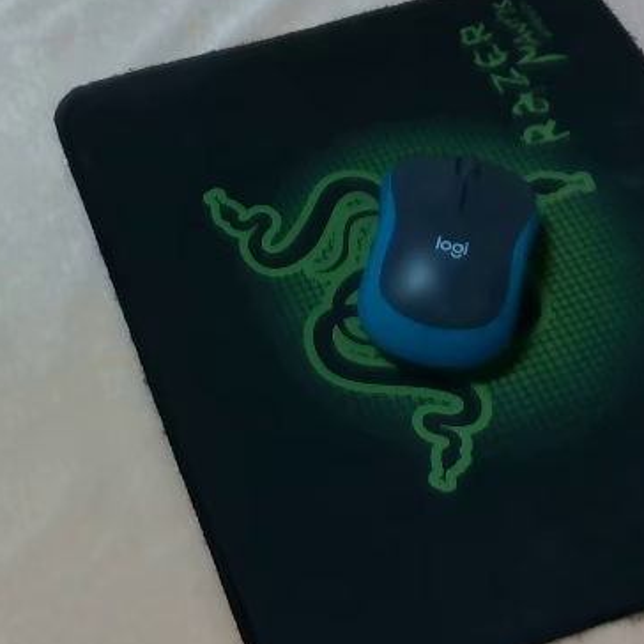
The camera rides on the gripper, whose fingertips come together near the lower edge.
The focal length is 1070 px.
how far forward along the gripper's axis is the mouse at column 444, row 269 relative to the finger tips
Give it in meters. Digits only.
0.246
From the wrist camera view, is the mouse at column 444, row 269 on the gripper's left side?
No
